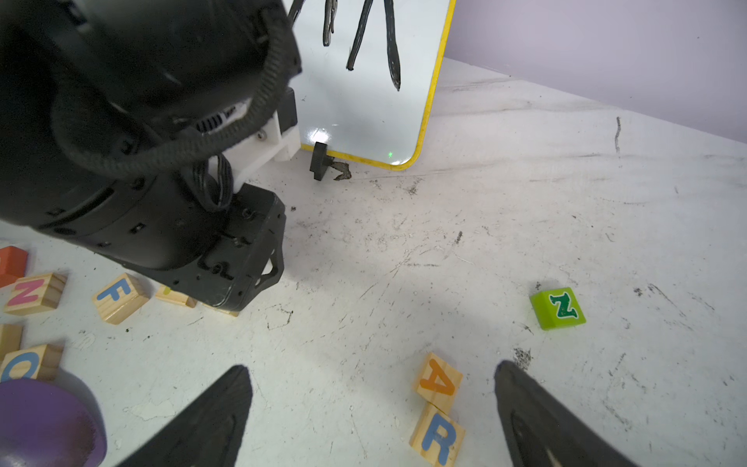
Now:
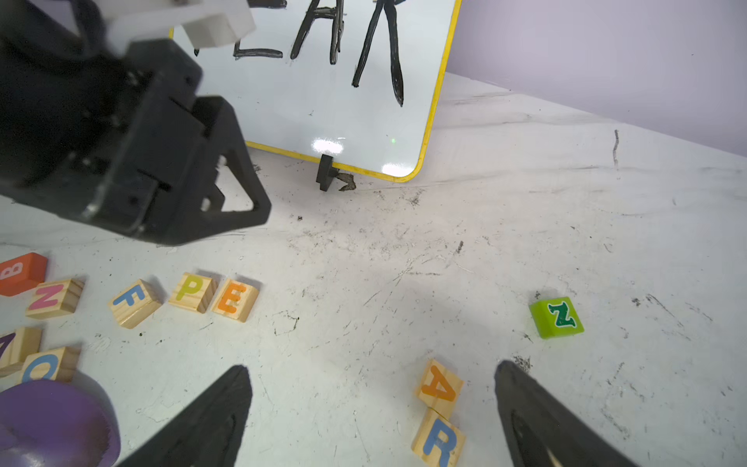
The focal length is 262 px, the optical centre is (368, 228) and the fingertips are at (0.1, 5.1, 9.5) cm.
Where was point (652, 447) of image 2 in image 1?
[653, 438]
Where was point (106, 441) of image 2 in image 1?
[91, 442]
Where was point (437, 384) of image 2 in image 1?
[436, 378]
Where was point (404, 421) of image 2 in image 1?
[401, 416]
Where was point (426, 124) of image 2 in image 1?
[424, 109]
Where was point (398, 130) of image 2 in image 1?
[395, 116]
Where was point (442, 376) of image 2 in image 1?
[441, 370]
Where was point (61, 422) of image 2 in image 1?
[42, 423]
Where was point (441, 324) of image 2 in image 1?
[439, 317]
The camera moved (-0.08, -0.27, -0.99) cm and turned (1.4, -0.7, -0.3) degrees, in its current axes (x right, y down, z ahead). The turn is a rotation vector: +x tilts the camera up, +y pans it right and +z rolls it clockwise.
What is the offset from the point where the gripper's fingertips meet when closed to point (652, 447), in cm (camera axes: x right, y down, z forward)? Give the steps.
In image 1: (653, 438)
Lens distortion: small
With the camera's turn undone = (653, 438) rotated by (-1.4, 0.7, 0.3) degrees = (665, 453)
Shift in x = 665 - 652 = 13 px
Pixels from centre = 665 - 368 = 297 px
Depth = (focal length · move right - pixels from centre · move ahead) / shift = (262 · (-0.08) - 297 · (-0.99)) / 13 = (-20.96 - (-294.03)) / 13 = 273.07 / 13 = 21.0 cm
Right of the camera ≈ 22.8 cm
Down from the camera ≈ 16.5 cm
Offset = (right, down, depth) - fingertips = (22.8, 16.5, 21.0) - (0.1, 5.1, 9.5) = (22.7, 11.4, 11.5) cm
Between the fingers? no
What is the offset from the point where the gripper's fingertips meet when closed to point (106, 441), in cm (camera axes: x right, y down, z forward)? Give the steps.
In image 1: (91, 442)
Lens distortion: small
With the camera's turn undone = (91, 442) rotated by (-1.4, 0.7, 0.3) degrees = (91, 449)
Shift in x = 91 - 106 = -15 px
Pixels from centre = 91 - 368 = -277 px
Depth = (focal length · move right - pixels from centre · move ahead) / shift = (262 · (-0.08) - (-277) · (-0.99)) / (-15) = (-20.96 - 274.23) / (-15) = -295.19 / (-15) = 19.7 cm
Right of the camera ≈ -19.8 cm
Down from the camera ≈ 15.0 cm
Offset = (right, down, depth) - fingertips = (-19.8, 15.0, 19.7) - (0.1, 5.1, 9.5) = (-19.9, 9.9, 10.2) cm
Between the fingers? no
